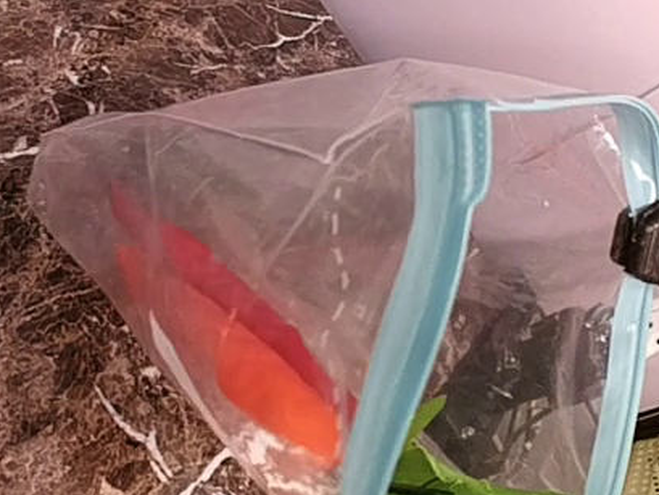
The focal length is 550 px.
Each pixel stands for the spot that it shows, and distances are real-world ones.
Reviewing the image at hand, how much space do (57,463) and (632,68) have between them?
2.193ft

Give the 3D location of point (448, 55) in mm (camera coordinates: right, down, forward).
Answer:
(155, -246, 674)

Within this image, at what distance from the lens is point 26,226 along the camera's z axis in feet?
0.972

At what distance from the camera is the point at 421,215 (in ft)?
0.270

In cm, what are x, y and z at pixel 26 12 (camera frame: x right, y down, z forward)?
(-22.8, -17.9, 34.9)

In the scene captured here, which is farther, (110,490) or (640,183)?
(110,490)

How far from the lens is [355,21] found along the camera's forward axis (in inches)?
28.37

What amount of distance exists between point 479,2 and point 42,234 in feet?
1.866

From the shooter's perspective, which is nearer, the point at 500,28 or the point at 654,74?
the point at 654,74

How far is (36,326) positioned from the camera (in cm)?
27.9

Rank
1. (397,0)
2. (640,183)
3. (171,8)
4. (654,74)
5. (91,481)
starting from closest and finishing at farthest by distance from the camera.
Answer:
(640,183), (91,481), (171,8), (654,74), (397,0)

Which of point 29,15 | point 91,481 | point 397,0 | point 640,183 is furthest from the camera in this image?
point 397,0

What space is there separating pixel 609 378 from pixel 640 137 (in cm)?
8.1

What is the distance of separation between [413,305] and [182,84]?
40.4 cm

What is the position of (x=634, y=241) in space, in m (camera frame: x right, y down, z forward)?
(0.082, -0.002, 0.134)

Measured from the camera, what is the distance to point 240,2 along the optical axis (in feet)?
1.765

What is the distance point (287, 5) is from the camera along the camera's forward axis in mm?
597

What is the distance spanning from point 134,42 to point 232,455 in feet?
1.074

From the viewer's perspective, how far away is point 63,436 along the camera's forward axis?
10.43 inches

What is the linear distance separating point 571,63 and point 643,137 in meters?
0.549

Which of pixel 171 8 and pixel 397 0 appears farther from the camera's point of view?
pixel 397 0

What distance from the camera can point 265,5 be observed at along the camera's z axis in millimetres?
566

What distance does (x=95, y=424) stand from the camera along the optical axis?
0.921ft
